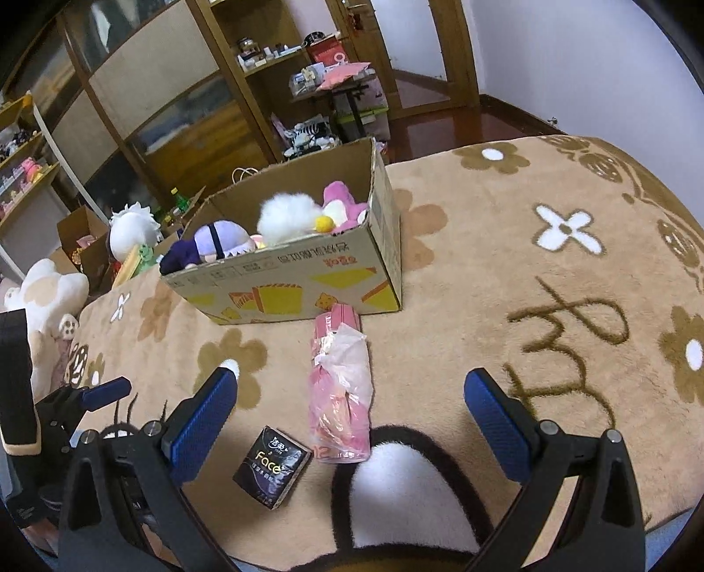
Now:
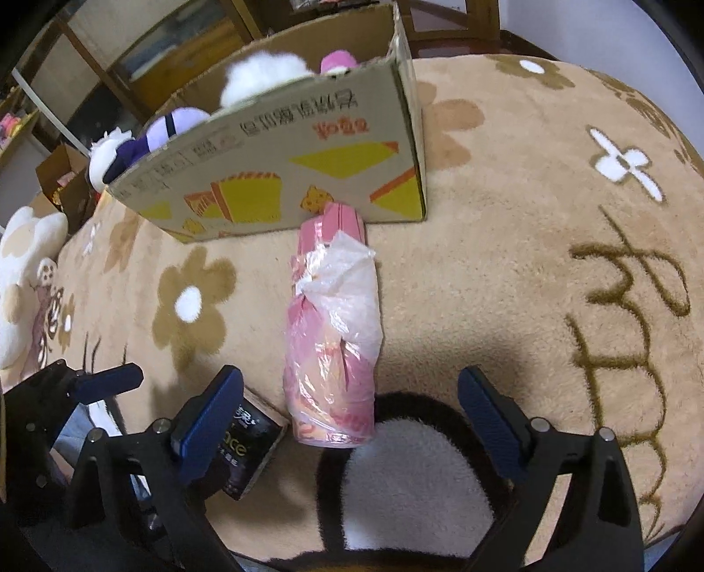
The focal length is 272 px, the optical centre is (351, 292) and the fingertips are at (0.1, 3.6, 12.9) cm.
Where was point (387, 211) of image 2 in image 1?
[373, 307]
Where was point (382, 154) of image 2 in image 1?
[366, 274]
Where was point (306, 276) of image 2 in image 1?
[321, 352]
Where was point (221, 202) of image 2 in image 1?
[258, 300]
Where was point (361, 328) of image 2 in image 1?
[359, 385]
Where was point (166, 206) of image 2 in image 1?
[210, 296]
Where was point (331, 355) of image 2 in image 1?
[340, 401]
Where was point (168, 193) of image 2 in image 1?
[216, 289]
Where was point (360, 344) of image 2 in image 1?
[358, 395]
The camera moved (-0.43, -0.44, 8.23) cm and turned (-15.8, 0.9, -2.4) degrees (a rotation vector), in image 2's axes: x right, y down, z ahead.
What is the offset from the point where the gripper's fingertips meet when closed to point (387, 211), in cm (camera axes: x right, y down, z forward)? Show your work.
In image 1: (373, 307)
Lens distortion: too large to triangulate
Depth ≈ 16.2 cm
Right of the camera ≈ 2.2 cm
Down from the camera ≈ -5.0 cm
From the fingertips = (right, down, depth) − fingertips = (2.2, -5.0, 16.2) − (0.1, 3.6, 12.9) = (2.1, -8.6, 3.3) cm
Between the fingers? no
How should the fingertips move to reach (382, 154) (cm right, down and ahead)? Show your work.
In image 1: (366, 274)
Lens distortion: too large to triangulate
Depth ≈ 11.8 cm
Right of the camera ≈ 1.5 cm
Down from the camera ≈ -6.6 cm
From the fingertips = (right, down, depth) − fingertips = (1.5, -6.6, 11.8) − (0.1, 3.6, 12.9) = (1.4, -10.2, -1.1) cm
Between the fingers? no
